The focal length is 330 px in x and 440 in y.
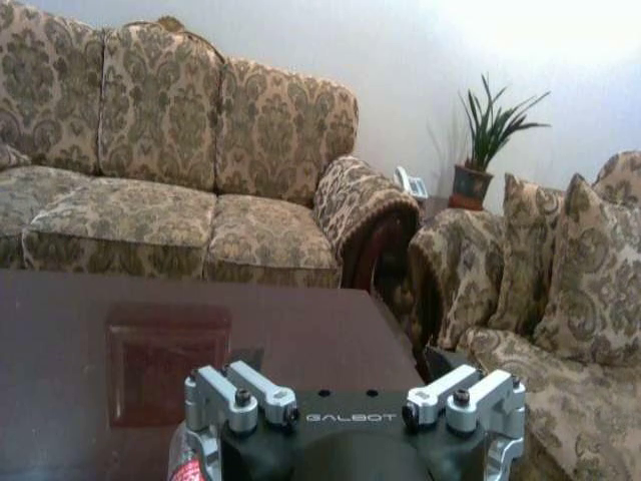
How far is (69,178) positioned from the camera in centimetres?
142.1

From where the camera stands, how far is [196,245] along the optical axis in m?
1.167

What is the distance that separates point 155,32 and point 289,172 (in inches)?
32.08

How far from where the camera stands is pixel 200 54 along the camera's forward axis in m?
1.626

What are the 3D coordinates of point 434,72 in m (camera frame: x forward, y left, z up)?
(2.204, -0.743, 0.880)

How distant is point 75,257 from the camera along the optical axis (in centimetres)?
106.4

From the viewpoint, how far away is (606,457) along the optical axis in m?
0.718

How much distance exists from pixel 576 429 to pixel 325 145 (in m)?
1.398

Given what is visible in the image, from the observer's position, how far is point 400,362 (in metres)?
0.748

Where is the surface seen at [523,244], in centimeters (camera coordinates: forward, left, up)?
(105.6, -64.5, 0.6)

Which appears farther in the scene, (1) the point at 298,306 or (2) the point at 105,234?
(2) the point at 105,234

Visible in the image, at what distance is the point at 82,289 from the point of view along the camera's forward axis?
0.740 meters

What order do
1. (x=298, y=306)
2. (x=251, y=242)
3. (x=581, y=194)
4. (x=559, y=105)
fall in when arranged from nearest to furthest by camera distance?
(x=298, y=306) → (x=581, y=194) → (x=251, y=242) → (x=559, y=105)

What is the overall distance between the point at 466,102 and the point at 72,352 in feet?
7.995

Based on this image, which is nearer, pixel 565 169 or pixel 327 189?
pixel 327 189

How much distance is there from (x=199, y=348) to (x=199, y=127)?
4.014ft

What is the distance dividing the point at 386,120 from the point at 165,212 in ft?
4.933

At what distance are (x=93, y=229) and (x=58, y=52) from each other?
0.843 metres

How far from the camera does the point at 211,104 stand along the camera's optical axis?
166.3cm

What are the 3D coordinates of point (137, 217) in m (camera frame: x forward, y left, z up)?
(1.170, 0.669, 0.077)

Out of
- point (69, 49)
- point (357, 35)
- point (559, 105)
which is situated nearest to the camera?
point (69, 49)

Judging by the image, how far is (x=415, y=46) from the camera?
213.0cm
